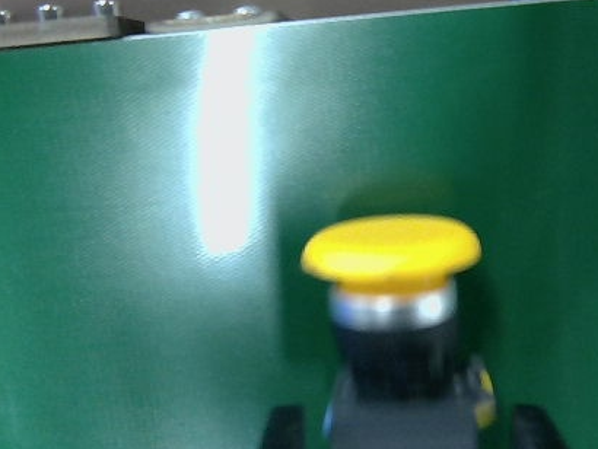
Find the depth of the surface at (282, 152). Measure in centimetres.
17.4 cm
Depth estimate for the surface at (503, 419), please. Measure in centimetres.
18.2 cm
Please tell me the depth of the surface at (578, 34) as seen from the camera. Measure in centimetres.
15.7 cm
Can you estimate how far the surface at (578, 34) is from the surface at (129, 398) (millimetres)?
154 mm
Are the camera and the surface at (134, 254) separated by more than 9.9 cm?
yes
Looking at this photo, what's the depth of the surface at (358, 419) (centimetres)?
16.0 cm
